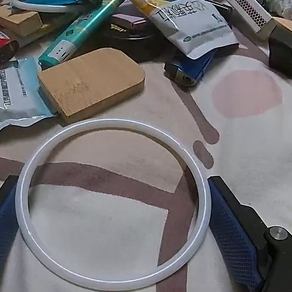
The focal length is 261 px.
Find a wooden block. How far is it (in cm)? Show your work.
Position in the image: (91, 78)
Endpoints: (48, 101), (139, 64)
Apparent size = sqrt((139 - 48)^2 + (101 - 64)^2) = 98 px
Real size ≈ 5.5 cm
Depth = focal length * real size / apparent size = 261 * 5.5 / 98 = 14.6 cm
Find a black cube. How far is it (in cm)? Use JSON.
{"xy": [287, 53], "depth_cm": 13.6}
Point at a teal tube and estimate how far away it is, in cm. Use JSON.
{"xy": [78, 31], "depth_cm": 16.5}
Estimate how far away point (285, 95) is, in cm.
13.4
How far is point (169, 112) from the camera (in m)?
0.131
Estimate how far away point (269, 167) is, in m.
0.101
